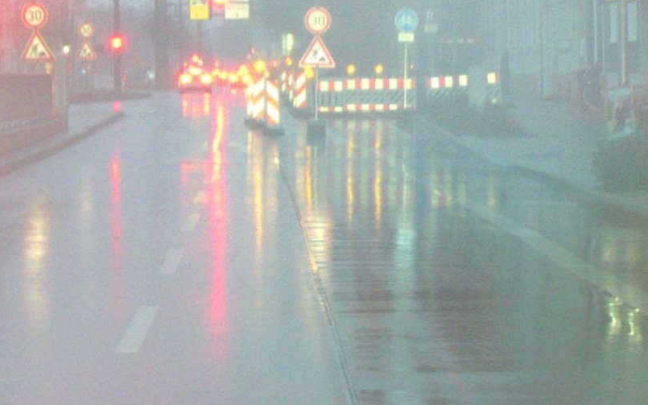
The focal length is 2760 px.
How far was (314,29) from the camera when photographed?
64084mm

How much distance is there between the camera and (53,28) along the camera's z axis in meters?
63.5

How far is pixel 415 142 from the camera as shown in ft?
255

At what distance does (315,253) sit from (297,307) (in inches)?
53.2

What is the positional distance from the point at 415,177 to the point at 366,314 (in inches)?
555

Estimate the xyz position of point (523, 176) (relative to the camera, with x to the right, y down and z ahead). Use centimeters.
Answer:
(462, -59, 6417)

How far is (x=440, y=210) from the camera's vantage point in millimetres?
73599

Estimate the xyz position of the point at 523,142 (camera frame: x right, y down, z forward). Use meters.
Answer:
(4.62, -1.38, 64.14)

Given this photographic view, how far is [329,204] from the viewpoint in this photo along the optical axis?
7912cm

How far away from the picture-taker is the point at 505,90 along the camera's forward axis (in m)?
68.9

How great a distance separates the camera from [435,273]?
73.6 metres

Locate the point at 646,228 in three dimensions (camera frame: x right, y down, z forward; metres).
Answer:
(4.23, 0.33, 36.46)

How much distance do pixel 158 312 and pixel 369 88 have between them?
49.9 feet

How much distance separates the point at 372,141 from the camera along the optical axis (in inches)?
3073

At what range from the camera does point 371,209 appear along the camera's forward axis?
256 ft

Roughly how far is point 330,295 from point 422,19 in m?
11.5
